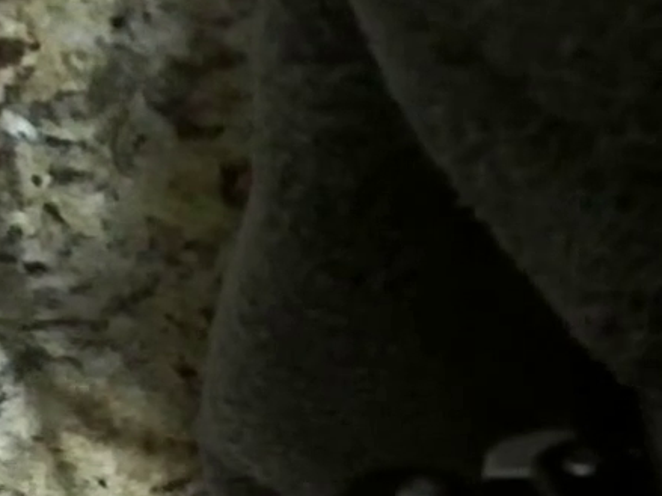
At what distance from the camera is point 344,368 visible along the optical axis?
0.19 metres

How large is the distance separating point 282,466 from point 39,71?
9.7 cm

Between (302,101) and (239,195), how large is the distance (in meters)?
0.07

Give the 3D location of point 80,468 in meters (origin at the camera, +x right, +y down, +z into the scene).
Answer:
(-0.059, 0.054, 0.288)

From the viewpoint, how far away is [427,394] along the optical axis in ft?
0.61

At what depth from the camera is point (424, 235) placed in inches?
6.98

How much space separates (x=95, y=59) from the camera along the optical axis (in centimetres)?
24.1

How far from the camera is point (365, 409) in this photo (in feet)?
0.63

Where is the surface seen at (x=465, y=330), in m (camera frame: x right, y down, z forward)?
(0.022, 0.013, 0.180)

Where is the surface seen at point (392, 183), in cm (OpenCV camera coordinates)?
(1.0, -1.0, 17.5)

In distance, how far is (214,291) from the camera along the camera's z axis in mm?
258

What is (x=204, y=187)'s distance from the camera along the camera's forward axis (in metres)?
0.25

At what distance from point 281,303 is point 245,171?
0.188 ft

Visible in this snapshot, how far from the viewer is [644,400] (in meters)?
0.14

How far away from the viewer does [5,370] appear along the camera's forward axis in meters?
0.28
